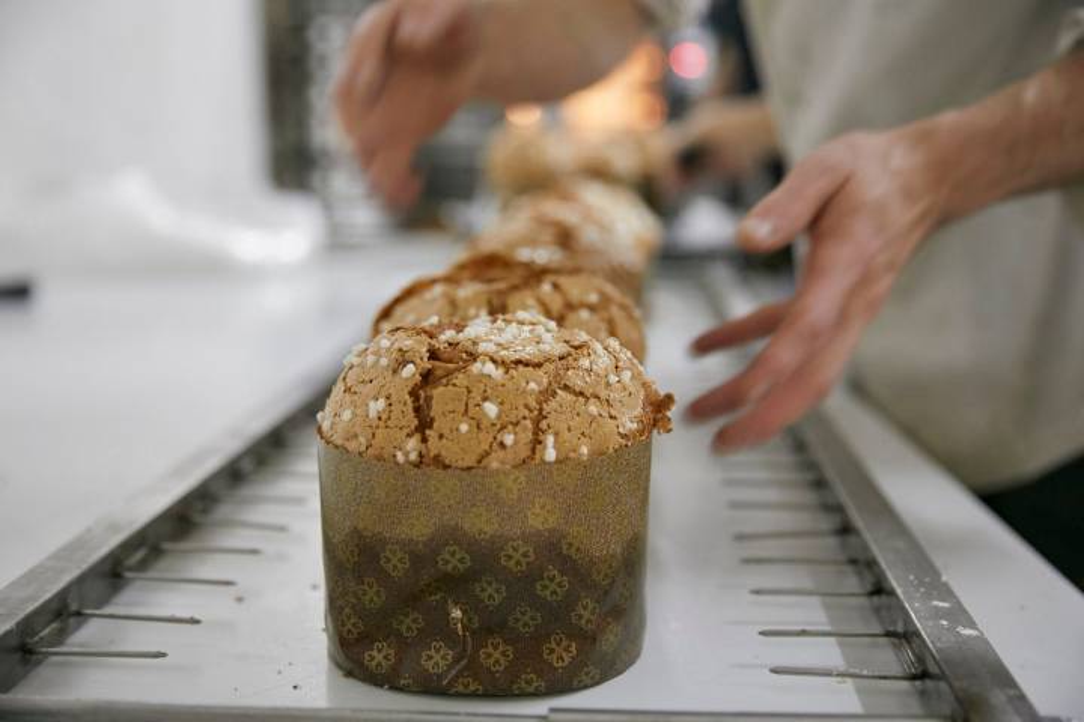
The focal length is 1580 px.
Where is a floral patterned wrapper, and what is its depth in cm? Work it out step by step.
Location: (485, 573)
Edge pixels: (325, 573), (642, 570)
Size in the image = √((642 − 325)² + (573 − 570)²) = 317 px
Real size ≈ 16.1 cm
Depth = focal length × real size ÷ size in the image = 1580 × 16.1 ÷ 317 = 80.2 cm
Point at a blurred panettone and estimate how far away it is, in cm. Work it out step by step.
Location: (518, 294)
Edge pixels: (392, 300), (639, 312)
Size in the image = √((639 − 392)² + (312 − 300)²) = 247 px
Real size ≈ 16.4 cm
Depth = focal length × real size ÷ size in the image = 1580 × 16.4 ÷ 247 = 104.9 cm
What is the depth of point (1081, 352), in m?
1.34
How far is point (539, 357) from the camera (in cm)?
82.5
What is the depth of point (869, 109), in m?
1.36
